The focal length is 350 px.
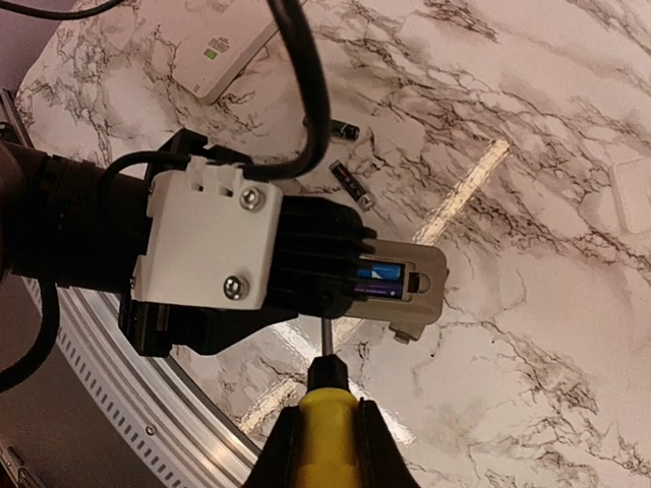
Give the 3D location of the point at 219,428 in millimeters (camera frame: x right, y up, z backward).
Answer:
(-86, -164, -270)

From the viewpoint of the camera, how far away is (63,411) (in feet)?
1.070

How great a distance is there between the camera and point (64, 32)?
366mm

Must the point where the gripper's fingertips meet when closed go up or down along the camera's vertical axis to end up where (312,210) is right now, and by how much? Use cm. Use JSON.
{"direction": "up", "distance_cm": 6.0}

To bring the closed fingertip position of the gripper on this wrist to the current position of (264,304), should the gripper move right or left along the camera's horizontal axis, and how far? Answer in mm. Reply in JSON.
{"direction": "left", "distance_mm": 17}

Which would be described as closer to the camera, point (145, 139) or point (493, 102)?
point (493, 102)

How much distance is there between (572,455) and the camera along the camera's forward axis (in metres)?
0.196

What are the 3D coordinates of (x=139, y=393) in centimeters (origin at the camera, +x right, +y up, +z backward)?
(-17.5, -14.9, -29.2)

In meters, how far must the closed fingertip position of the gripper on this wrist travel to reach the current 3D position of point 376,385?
0.161

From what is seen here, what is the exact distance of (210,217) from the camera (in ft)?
0.331

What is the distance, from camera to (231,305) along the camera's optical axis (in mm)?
94

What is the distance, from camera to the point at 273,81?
0.888ft

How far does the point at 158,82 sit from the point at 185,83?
0.189 ft

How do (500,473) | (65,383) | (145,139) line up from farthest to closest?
(65,383) > (145,139) > (500,473)

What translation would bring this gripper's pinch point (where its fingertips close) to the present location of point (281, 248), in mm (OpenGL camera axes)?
(-12, 49, -3)

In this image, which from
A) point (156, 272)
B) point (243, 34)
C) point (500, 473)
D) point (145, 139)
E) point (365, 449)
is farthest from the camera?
point (145, 139)

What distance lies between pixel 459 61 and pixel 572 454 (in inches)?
12.99

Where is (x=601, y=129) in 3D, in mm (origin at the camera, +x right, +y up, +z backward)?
(223, 88, -203)

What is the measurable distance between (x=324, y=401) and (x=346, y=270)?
36mm

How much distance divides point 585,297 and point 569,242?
0.043m

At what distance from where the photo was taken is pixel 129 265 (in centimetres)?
13.0

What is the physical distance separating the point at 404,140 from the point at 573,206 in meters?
0.137

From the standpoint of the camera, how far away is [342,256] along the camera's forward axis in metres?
0.091

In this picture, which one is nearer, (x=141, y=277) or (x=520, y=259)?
(x=141, y=277)

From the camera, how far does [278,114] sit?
0.268 meters

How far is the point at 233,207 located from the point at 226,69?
21.9 cm
